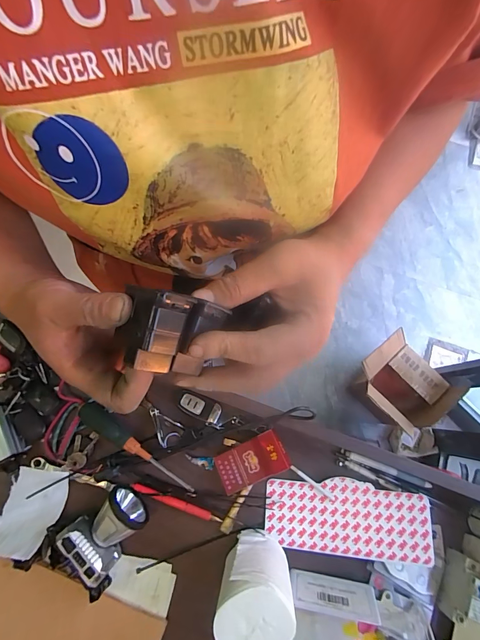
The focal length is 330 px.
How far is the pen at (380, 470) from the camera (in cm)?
49.3
